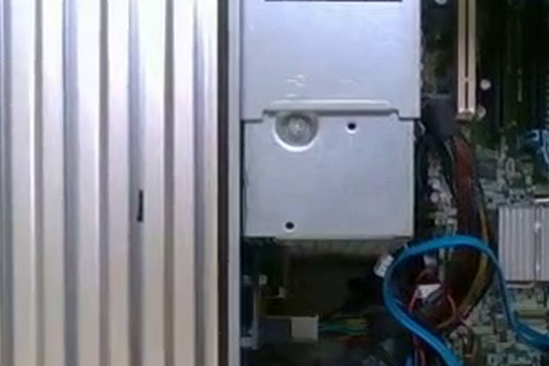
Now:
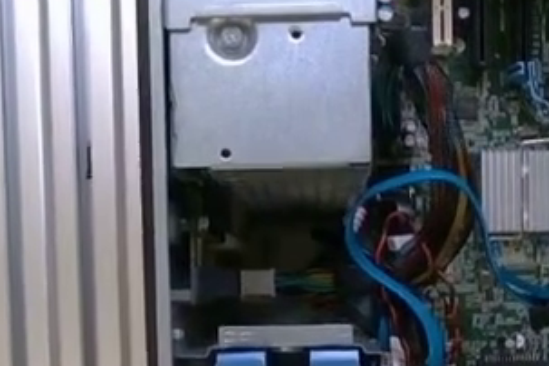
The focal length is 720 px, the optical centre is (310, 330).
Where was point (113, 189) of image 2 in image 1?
[162, 232]
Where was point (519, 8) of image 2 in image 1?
[534, 80]
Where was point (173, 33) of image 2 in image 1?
[247, 123]
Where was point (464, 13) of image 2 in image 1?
[486, 84]
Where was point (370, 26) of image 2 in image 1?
[415, 120]
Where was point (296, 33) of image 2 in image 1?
[351, 125]
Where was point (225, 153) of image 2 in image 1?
[289, 225]
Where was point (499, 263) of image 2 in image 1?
[512, 309]
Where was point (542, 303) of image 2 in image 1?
out of view
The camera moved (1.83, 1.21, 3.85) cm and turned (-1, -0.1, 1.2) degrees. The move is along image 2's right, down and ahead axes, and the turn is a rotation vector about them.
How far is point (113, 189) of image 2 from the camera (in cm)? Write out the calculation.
In image 1: (162, 232)
Lens distortion: small
With the camera's turn undone = (162, 232) rotated by (1, 0.1, -1.2) degrees = (161, 222)
Disparity in x = 161 − 113 = 48 px
Pixels from centre = 161 − 310 = -149 px
Depth = (focal length × move right − pixels from centre × move ahead) / disparity = (720 × 1.83 − (-149) × 3.85) / 48 = (1317.6 − (-573.65)) / 48 = 1891.25 / 48 = 39.4 cm
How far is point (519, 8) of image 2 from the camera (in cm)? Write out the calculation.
In image 1: (534, 80)
Lens distortion: small
With the camera's turn undone = (534, 80) rotated by (1, 0.1, -1.2) degrees = (531, 61)
Disparity in y = 61 − 8 = 53 px
Pixels from centre = 61 − 330 = -269 px
Depth = (focal length × move down − pixels from centre × move ahead) / disparity = (720 × 1.21 − (-269) × 3.85) / 53 = (871.2 − (-1035.65)) / 53 = 1906.85 / 53 = 36.0 cm
